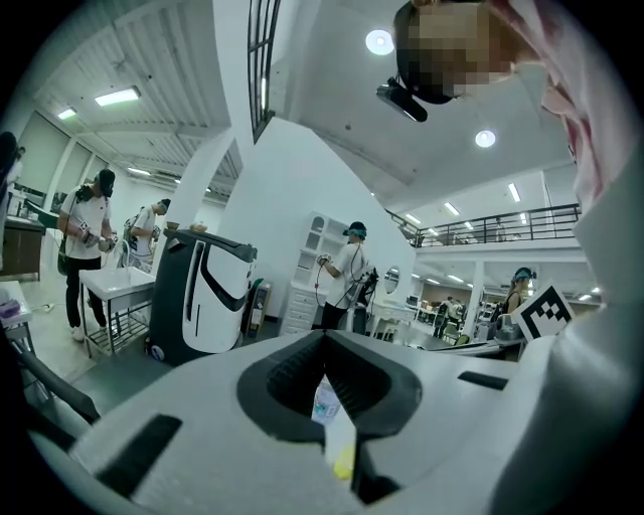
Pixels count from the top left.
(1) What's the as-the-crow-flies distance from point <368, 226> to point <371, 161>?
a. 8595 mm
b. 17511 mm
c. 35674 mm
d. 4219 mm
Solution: d. 4219 mm
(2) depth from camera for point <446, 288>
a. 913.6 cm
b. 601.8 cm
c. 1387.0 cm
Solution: b. 601.8 cm
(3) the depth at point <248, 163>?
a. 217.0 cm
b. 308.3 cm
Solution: a. 217.0 cm
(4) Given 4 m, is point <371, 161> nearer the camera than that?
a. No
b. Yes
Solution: a. No
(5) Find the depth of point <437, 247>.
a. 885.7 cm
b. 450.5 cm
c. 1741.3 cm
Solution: b. 450.5 cm
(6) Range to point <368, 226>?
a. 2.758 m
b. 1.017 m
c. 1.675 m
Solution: a. 2.758 m
